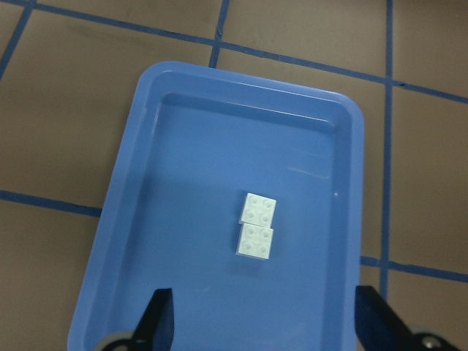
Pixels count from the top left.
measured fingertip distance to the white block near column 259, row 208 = 20.2 centimeters.
